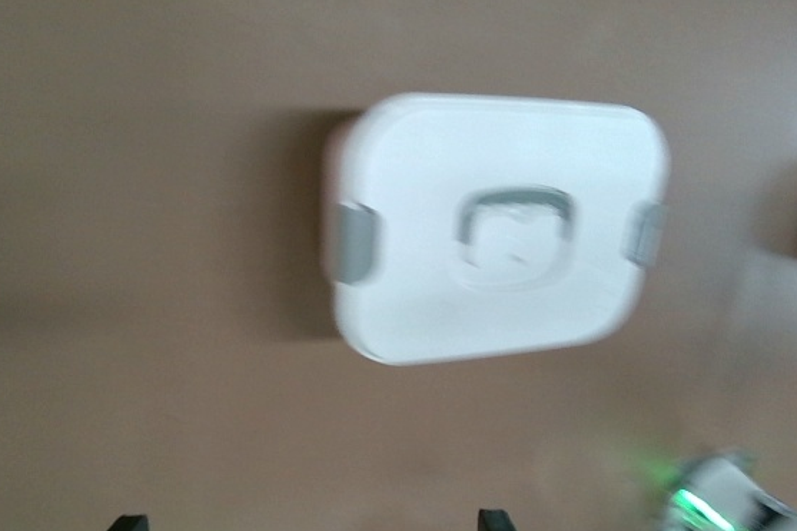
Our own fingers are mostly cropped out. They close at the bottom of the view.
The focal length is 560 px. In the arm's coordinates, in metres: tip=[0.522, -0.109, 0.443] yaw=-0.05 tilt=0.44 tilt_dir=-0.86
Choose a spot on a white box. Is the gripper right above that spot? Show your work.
White box: pixel (498, 226)
Where the gripper would land: (202, 209)
Offset right in the picture: about 0.253 m
Offset up in the picture: about -0.008 m
Picture right, in the arm's axes = (cos(yaw), sin(yaw)) = (cos(-0.05), sin(-0.05)) = (0.999, -0.050)
Picture up, in the arm's axes = (-sin(yaw), cos(yaw)) = (0.050, 0.999)
Move = offset right * picture right + offset up * picture up = 0.253 * (0.999, -0.050) + (-0.008) * (0.050, 0.999) = (0.252, -0.021) m
Goal = tip + move = (0.522, -0.109) + (0.252, -0.021) = (0.774, -0.130) m
Distance to move = sqrt(0.252^2 + (-0.021)^2) = 0.253 m
Lined up (within 0.02 m)? 0.253 >= 0.02, so no
